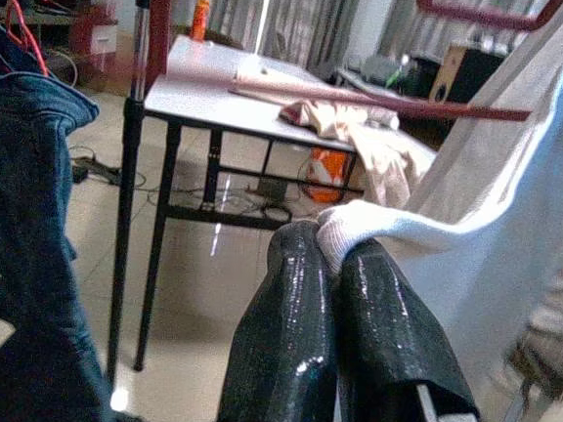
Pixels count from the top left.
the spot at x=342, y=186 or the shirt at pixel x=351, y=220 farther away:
The spot at x=342, y=186
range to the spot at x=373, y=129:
112 cm
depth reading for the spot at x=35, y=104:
34 cm
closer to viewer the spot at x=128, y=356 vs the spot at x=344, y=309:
The spot at x=344, y=309
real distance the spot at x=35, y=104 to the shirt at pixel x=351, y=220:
36 cm
